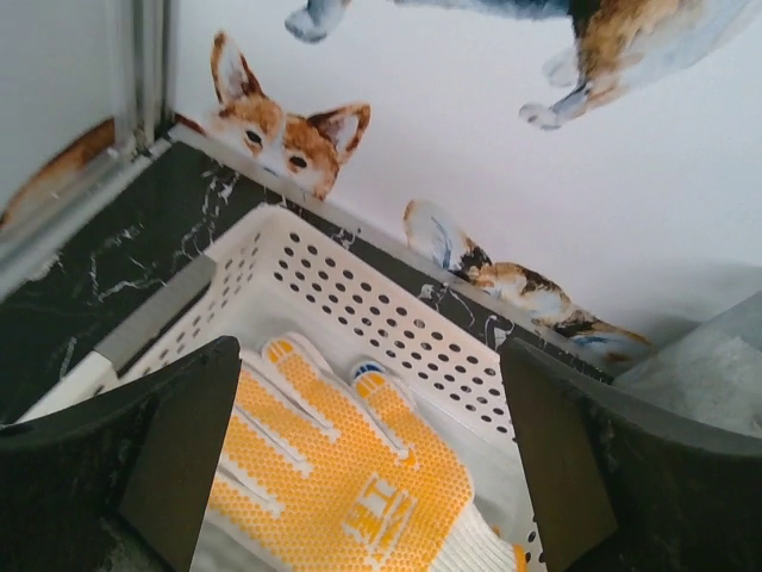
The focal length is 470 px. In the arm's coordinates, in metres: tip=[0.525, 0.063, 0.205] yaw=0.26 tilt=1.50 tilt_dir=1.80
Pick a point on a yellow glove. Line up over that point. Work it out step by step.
Yellow glove: at (337, 482)
Going straight down, the gripper lands at: (266, 469)
Error right in the picture: about 0.043 m
Error up in the picture: about -0.001 m
Picture right, in the arm's axes = (cos(yaw), sin(yaw)) = (cos(0.26), sin(0.26)) = (0.966, 0.257)
Picture up, in the arm's axes = (-sin(yaw), cos(yaw)) = (-0.257, 0.966)
Move = error right * picture right + error up * picture up = 0.043 * (0.966, 0.257) + (-0.001) * (-0.257, 0.966) = (0.042, 0.010) m
New position = tip + move = (0.525, 0.063) + (0.042, 0.010) = (0.567, 0.073) m
Length of the move = sqrt(0.042^2 + 0.010^2) = 0.043 m
Lined up before the move (within 0.02 m)? 0.043 >= 0.02, so no
